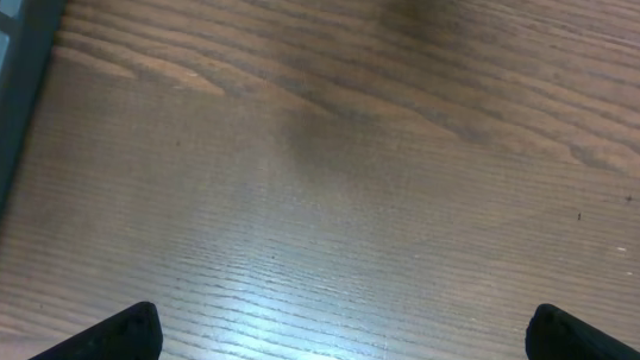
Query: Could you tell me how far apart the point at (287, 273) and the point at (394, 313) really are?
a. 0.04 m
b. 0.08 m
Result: b
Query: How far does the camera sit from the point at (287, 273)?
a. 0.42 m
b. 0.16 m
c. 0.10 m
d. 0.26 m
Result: d
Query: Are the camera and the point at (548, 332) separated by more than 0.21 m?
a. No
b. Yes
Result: a
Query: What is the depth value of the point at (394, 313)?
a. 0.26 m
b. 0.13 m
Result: a
